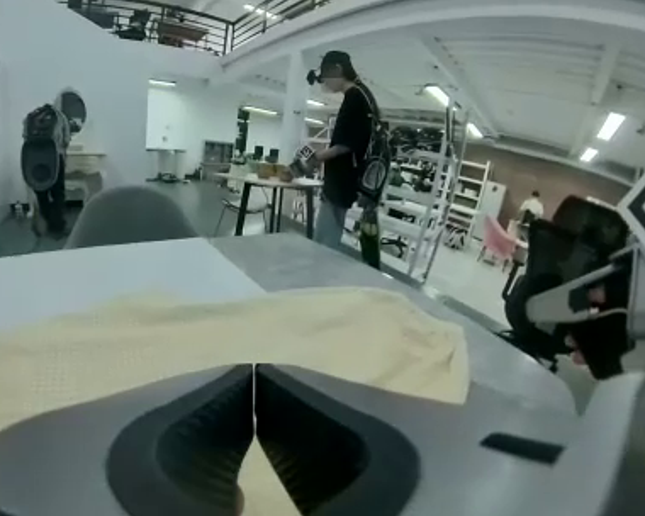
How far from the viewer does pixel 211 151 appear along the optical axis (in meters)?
5.313

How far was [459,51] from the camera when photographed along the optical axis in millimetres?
2731

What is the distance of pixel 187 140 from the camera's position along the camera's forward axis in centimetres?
492.6

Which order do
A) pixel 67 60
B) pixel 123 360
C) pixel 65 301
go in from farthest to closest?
pixel 67 60, pixel 65 301, pixel 123 360

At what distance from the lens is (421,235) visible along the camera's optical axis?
8.256 ft

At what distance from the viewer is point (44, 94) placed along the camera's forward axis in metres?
1.509

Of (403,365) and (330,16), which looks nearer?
(403,365)

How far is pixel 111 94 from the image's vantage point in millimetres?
2156

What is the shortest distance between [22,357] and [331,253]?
0.549m

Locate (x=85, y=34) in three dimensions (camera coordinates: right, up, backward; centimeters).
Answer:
(-270.6, 278.6, -156.6)

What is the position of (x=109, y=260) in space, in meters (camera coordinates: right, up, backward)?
(-0.346, -0.011, -0.329)

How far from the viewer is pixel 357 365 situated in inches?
10.57

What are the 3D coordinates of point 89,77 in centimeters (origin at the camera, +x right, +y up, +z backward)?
(-274.7, 227.1, -184.7)

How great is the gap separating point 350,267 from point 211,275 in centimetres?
27.9

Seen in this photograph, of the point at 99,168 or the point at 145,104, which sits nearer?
the point at 99,168

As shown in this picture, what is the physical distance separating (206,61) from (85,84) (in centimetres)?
289.0

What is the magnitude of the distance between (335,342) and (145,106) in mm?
3917

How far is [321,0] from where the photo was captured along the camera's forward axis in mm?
2814

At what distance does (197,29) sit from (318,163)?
5061mm

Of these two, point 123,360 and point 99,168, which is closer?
point 123,360

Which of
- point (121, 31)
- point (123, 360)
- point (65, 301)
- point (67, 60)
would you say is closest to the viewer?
point (123, 360)

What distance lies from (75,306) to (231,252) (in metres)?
0.292

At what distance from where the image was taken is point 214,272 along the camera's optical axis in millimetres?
392
